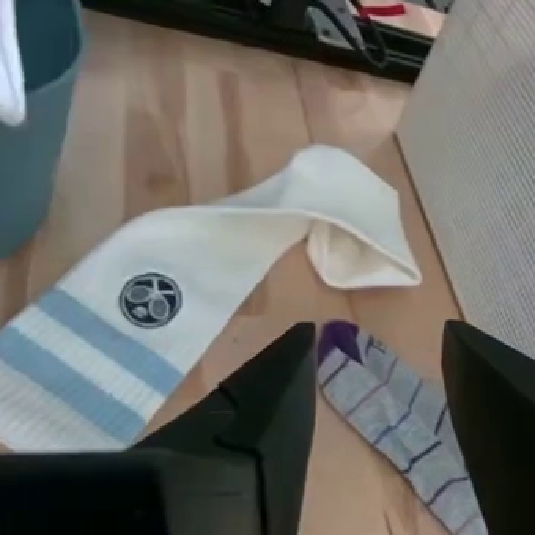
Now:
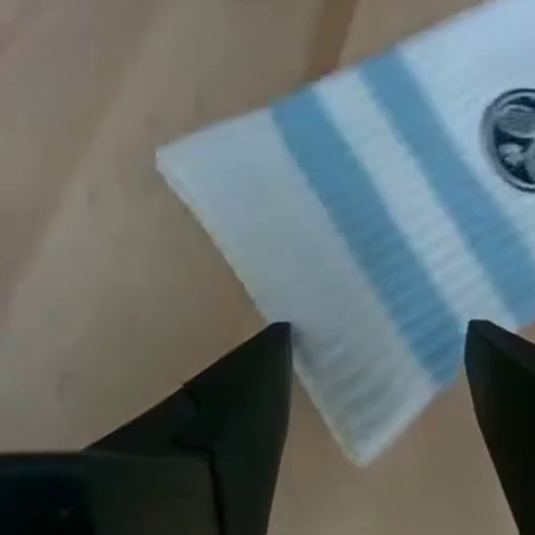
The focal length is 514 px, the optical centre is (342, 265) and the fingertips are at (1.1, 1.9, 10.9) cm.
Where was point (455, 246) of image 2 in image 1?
[117, 371]
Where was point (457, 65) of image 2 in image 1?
[94, 280]
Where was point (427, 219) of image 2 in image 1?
[97, 364]
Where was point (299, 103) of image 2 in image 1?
[4, 334]
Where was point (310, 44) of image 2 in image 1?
[4, 301]
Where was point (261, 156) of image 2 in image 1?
out of view
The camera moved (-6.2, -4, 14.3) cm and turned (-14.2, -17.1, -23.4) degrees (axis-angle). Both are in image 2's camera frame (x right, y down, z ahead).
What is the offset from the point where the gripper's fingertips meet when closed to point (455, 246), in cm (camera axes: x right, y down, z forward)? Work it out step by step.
In image 1: (117, 371)
Lens distortion: small
Without the rotation = (117, 371) rotated by (14.2, 17.1, 23.4) degrees = (284, 181)
Parallax in x = 284 - 455 = -171 px
Pixels from centre = 284 - 342 = -58 px
Depth = (focal length * move right - pixels from centre * move ahead) / parallax = (514 * (-6.2) - (-58) * 14.3) / (-171) = (-3186.8 - (-829.4)) / (-171) = -2357.4 / (-171) = 13.8 cm
Right of the camera = (x - centre x) * depth / focal length = (455 - 342) * 13.8 / 514 = 3.0 cm
Down from the camera = (y - centre y) * depth / focal length = (246 - 265) * 13.8 / 514 = -0.5 cm
From the fingertips = (right, down, depth) - fingertips = (3.0, -0.5, 13.8) - (1.1, 1.9, 10.9) = (1.9, -2.4, 2.9) cm
Is that point where the fingertips would close? no
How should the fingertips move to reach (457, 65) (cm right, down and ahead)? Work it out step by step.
In image 1: (94, 280)
Lens distortion: small
Without the rotation = (94, 280) rotated by (14.2, 17.1, 23.4) degrees = (293, 91)
Parallax in x = 293 - 457 = -164 px
Pixels from centre = 293 - 342 = -49 px
Depth = (focal length * move right - pixels from centre * move ahead) / parallax = (514 * (-6.2) - (-49) * 14.3) / (-164) = (-3186.8 - (-700.7)) / (-164) = -2486.1 / (-164) = 15.2 cm
Right of the camera = (x - centre x) * depth / focal length = (457 - 342) * 15.2 / 514 = 3.4 cm
Down from the camera = (y - centre y) * depth / focal length = (65 - 265) * 15.2 / 514 = -5.9 cm
From the fingertips = (right, down, depth) - fingertips = (3.4, -5.9, 15.2) - (1.1, 1.9, 10.9) = (2.3, -7.8, 4.3) cm
Is that point where the fingertips would close? no
